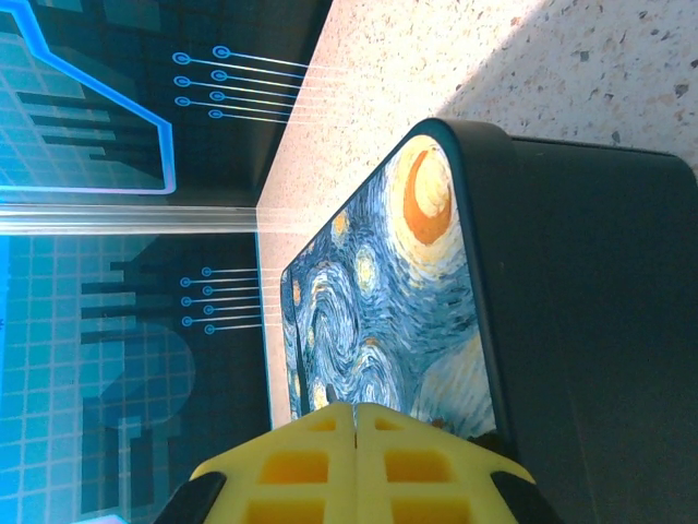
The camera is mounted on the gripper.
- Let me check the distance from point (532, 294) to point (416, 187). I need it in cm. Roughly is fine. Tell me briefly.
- The distance is about 3 cm.
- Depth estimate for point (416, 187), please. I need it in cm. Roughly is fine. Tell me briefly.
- Estimated at 10 cm.
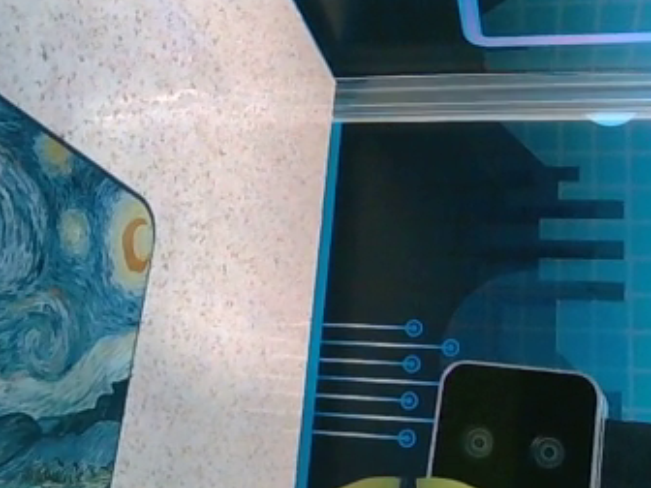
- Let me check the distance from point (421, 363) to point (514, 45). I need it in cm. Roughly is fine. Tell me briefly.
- The distance is about 33 cm.
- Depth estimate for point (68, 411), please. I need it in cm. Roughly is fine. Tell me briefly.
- Estimated at 24 cm.
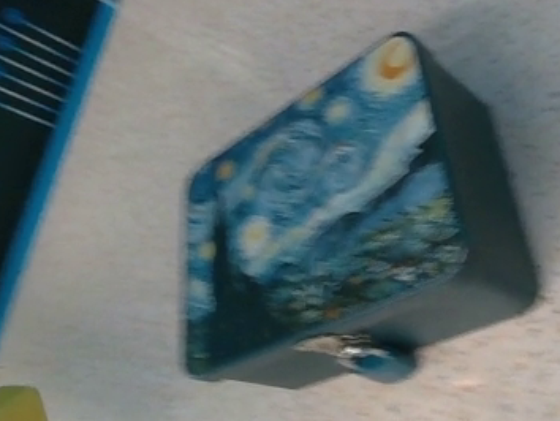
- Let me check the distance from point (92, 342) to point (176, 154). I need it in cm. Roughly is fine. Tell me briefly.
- The distance is about 18 cm.
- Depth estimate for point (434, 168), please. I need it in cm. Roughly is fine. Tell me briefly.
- Estimated at 25 cm.
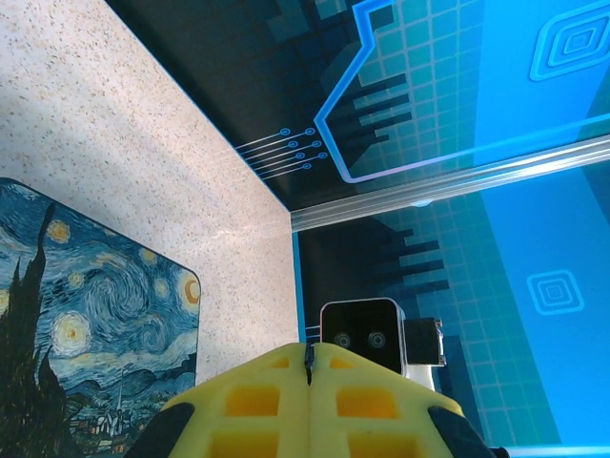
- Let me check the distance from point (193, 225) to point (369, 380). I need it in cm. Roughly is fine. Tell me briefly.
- The distance is about 42 cm.
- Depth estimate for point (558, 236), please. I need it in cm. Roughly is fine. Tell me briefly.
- Estimated at 70 cm.
